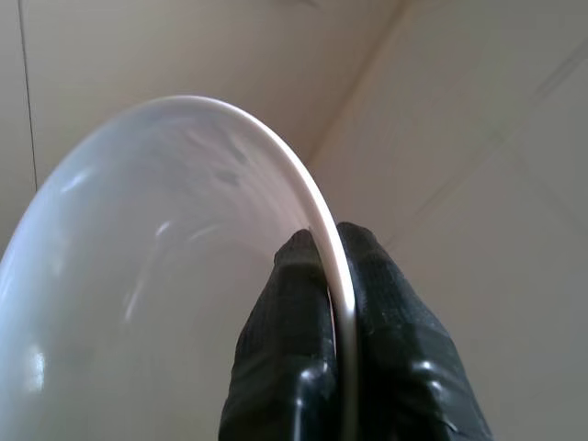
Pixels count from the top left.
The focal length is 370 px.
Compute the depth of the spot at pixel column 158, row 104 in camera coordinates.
About 11.8 cm.
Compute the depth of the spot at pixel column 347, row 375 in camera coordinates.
About 6.1 cm.
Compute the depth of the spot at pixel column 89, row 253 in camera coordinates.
About 14.8 cm.
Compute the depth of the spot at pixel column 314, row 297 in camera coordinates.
About 6.2 cm.
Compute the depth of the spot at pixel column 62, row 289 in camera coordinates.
About 14.7 cm.
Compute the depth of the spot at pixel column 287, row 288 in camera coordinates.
About 6.4 cm.
